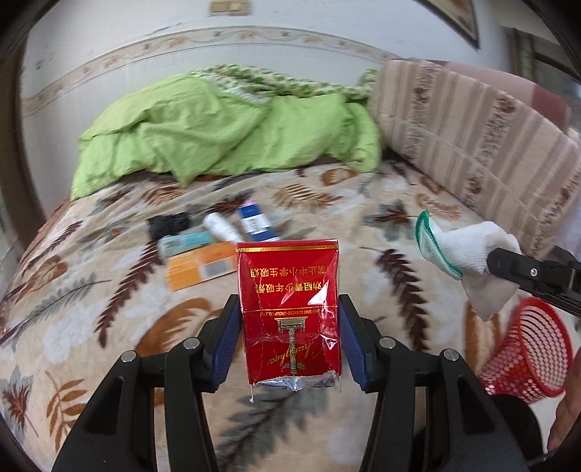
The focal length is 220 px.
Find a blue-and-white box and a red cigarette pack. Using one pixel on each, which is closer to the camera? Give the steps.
Blue-and-white box: pixel (256, 221), depth ≈ 34.5 cm
Red cigarette pack: pixel (290, 312), depth ≈ 11.0 cm
Depths: 11.0 < 34.5
Closer: red cigarette pack
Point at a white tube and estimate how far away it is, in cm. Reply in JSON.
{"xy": [221, 225], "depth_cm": 34.7}
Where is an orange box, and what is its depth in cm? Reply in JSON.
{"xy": [203, 267], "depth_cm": 27.3}
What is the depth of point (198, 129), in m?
0.51
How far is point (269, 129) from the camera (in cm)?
62.0
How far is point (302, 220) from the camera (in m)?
0.41
